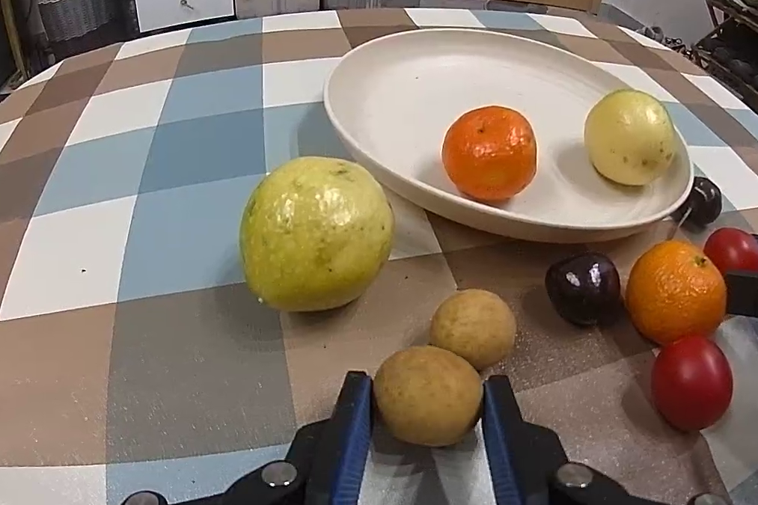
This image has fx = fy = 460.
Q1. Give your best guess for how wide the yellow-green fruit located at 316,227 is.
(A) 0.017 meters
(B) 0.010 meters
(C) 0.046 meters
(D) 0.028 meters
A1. (C) 0.046 meters

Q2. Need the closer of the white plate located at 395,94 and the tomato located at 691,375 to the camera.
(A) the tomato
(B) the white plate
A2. (A) the tomato

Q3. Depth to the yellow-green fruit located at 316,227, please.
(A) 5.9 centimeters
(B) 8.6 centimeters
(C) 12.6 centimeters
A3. (C) 12.6 centimeters

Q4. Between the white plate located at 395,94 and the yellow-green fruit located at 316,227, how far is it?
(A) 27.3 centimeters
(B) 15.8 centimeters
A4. (B) 15.8 centimeters

